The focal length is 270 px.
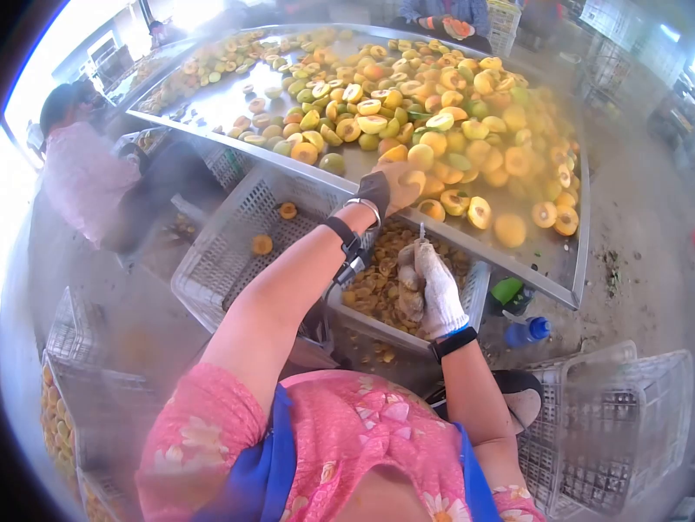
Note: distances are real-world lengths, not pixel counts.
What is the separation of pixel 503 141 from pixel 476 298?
0.385 meters

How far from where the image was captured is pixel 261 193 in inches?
33.65

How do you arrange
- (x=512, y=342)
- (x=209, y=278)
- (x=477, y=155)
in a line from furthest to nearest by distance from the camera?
(x=209, y=278)
(x=512, y=342)
(x=477, y=155)

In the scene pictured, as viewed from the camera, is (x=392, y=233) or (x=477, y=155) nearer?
(x=477, y=155)

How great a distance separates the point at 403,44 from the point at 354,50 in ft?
0.715

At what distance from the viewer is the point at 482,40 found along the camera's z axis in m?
0.793

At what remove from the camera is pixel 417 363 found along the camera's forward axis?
0.780 m

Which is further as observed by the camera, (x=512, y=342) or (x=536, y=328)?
(x=512, y=342)

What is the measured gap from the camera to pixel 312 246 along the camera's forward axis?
1.171 ft

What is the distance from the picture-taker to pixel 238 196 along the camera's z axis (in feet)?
2.537

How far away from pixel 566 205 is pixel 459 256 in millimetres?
408

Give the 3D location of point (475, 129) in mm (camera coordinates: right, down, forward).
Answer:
(264, -282, 467)

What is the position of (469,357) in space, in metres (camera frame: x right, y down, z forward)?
(0.171, 0.139, 0.332)

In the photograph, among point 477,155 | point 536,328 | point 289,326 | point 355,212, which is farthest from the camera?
point 536,328

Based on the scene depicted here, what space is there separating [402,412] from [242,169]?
108.7 centimetres

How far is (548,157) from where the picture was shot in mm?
477

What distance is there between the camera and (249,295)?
0.293 metres

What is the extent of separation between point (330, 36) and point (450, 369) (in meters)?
1.454

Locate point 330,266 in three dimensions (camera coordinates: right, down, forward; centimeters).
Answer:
(-2.4, 0.7, 37.0)

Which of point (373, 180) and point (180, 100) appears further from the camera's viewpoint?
point (180, 100)

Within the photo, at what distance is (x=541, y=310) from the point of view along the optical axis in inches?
30.34

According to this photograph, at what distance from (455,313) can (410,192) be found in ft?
0.738

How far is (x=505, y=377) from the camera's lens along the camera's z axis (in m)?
0.371
